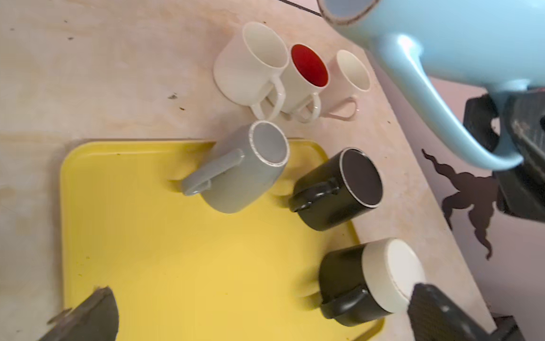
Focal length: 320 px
In camera coordinates, the spot at pixel column 432, row 259 has a depth of 24.2 inches.
From the viewpoint, the spot at pixel column 464, row 133 is farther than the spot at pixel column 378, row 1 by approximately 1.0 inches.
The 3D distance between the spot at pixel column 464, row 133 and the spot at pixel column 60, row 115 comes to 14.1 inches.
Looking through the camera, the spot at pixel column 60, row 115 is about 12.6 inches away.
Depth comparison of the spot at pixel column 272, row 248 and the spot at pixel column 68, row 219: the farther is the spot at pixel column 272, row 248.
From the viewpoint of this photo, the spot at pixel column 433, row 105 is 4.9 inches away.
The real-world distance between the spot at pixel column 378, row 1 and the spot at pixel column 272, row 248 is approximately 13.5 inches.
The vector from the spot at pixel column 433, row 105 to the spot at pixel column 68, row 219 has a length of 12.1 inches.
